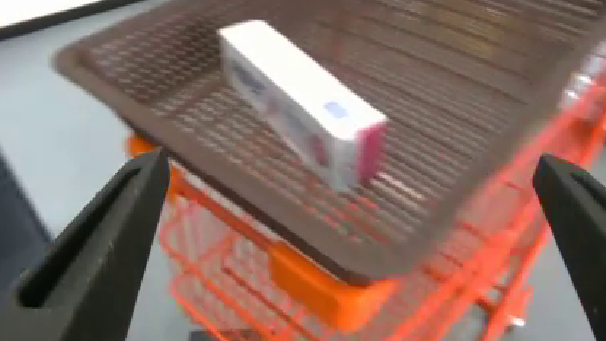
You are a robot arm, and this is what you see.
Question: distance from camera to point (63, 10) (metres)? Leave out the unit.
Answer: 2.417

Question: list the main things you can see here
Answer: brown basket, white box, orange wire frame, gripper fingers, grey floor

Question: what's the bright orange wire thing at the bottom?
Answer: it looks like a wire cart or rack holding up what's on top of it.

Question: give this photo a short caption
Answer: small box in a brown basket

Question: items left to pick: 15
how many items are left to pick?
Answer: 15 items

